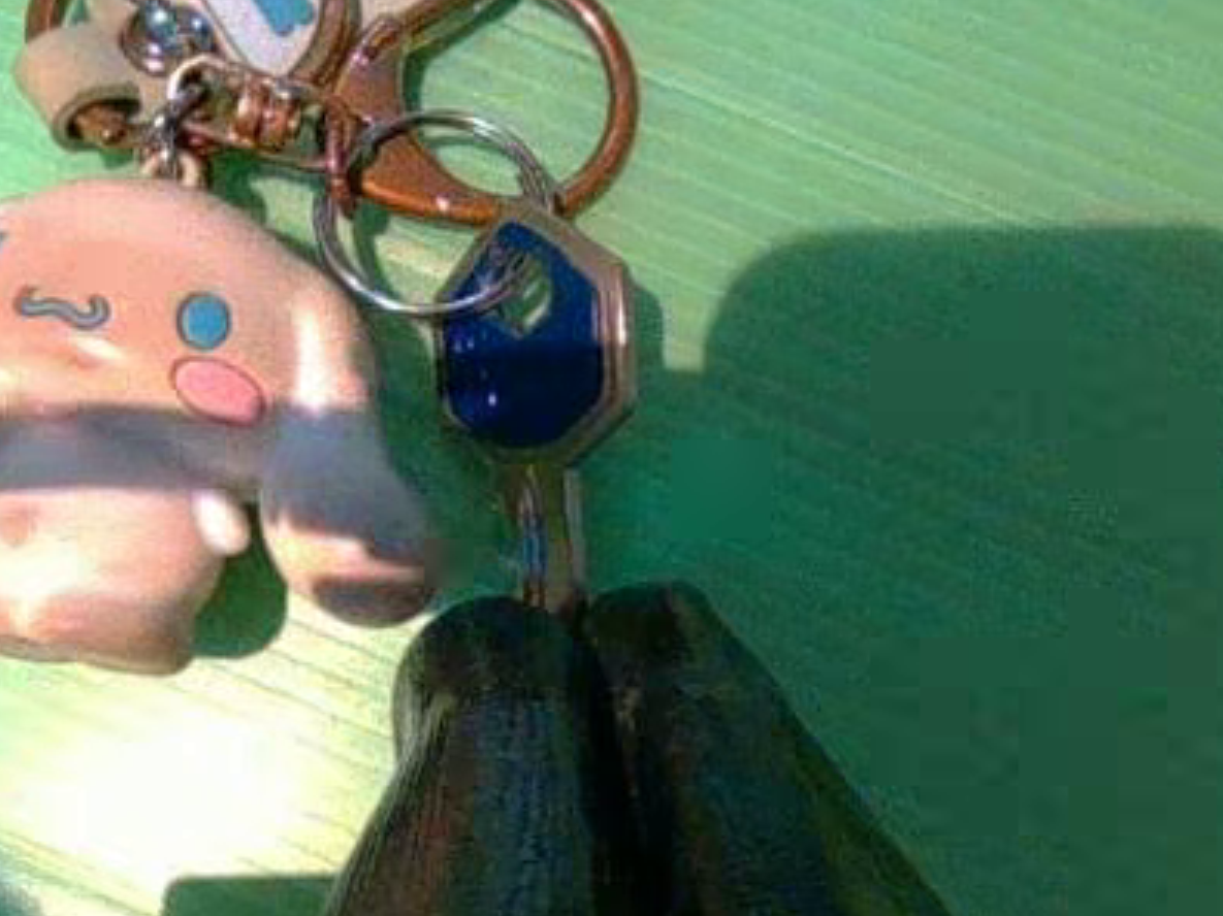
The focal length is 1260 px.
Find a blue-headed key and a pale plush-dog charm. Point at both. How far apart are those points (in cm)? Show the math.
Blue-headed key: pixel (530, 354), depth ≈ 10.3 cm
Pale plush-dog charm: pixel (103, 419), depth ≈ 10.5 cm
Gap across the image ≈ 3.6 cm
Depth gap = 10.5 - 10.3 = 0.2 cm
Straight-line distance = √(gap across the image² + depth gap²) = √(3.6² + 0.2²) = 3.6 cm
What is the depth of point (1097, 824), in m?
0.113
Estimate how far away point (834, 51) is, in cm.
12.4
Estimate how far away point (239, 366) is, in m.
0.102
